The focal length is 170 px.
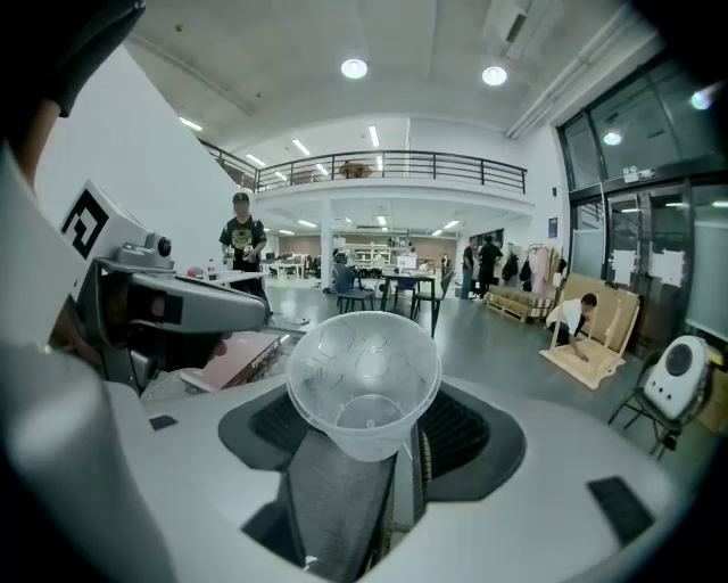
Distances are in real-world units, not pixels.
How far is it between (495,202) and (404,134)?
3.951m

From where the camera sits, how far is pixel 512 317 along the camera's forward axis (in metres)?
2.644

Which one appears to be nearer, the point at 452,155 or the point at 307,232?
the point at 452,155

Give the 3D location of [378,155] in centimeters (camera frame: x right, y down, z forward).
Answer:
(35.0, -369.3, 401.3)

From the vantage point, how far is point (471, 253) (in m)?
3.788

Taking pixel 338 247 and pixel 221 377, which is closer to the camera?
pixel 221 377

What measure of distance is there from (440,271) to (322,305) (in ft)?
20.473

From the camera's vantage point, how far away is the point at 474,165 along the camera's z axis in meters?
3.311

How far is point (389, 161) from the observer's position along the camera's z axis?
154.08 inches

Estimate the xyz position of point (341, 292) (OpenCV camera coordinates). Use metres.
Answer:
(-0.310, 0.022, 2.243)

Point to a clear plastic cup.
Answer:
[364, 382]

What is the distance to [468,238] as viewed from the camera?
6.650m

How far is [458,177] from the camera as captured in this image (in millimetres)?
3521

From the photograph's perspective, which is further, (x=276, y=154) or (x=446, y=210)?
(x=276, y=154)

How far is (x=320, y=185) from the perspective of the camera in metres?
3.743

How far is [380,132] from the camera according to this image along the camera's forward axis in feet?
15.403

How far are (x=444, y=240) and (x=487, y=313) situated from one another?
17.179ft

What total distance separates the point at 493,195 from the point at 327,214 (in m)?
4.022
